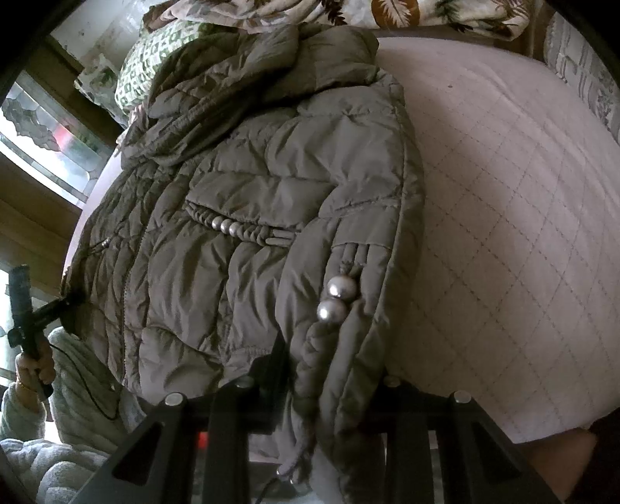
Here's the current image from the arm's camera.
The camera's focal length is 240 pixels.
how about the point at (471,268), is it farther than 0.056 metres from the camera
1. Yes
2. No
1.

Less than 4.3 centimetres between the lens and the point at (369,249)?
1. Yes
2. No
2.

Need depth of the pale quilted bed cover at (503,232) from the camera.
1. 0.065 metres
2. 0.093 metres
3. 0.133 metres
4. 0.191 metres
3.

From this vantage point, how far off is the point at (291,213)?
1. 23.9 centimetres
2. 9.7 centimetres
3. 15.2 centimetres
3.

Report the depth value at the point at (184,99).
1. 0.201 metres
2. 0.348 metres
1.

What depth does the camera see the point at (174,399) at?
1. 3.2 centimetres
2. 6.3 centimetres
2.

